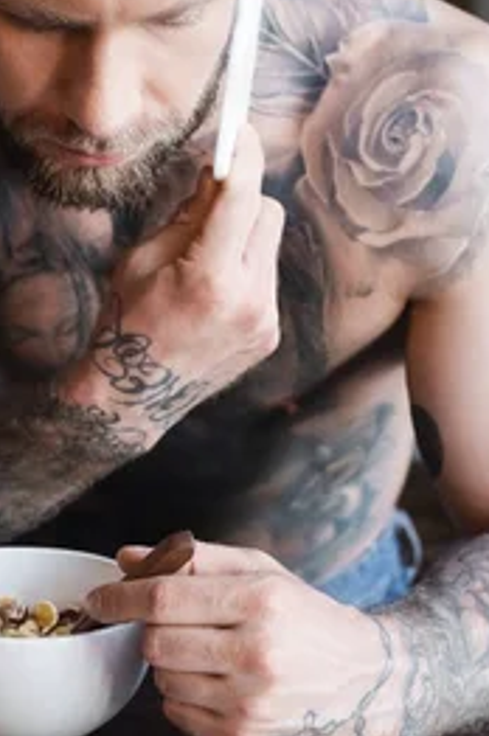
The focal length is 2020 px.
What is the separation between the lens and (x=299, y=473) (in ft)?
4.60

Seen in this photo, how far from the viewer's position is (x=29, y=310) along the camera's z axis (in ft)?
4.48

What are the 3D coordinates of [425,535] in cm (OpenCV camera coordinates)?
(19, 18, 219)

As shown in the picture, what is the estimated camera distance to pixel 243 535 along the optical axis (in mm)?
1414

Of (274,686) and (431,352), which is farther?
(431,352)

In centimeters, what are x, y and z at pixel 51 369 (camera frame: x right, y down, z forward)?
(-13, 0, 137)

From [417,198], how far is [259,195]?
0.13 m

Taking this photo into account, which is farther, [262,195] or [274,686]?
[262,195]

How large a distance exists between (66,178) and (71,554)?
24cm

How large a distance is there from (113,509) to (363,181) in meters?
0.30

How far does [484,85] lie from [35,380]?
365 millimetres

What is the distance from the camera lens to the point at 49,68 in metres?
1.12

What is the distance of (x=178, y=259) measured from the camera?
3.82 ft

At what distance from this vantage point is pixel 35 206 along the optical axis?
134 centimetres

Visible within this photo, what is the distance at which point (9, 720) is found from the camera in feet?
3.15

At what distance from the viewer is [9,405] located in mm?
1205

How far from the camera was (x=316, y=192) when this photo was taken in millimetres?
1305

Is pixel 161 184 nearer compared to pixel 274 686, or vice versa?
pixel 274 686

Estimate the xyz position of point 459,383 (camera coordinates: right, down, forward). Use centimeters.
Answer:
(13, 1, 127)

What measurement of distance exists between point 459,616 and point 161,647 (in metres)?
0.21

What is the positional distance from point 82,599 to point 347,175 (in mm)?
375
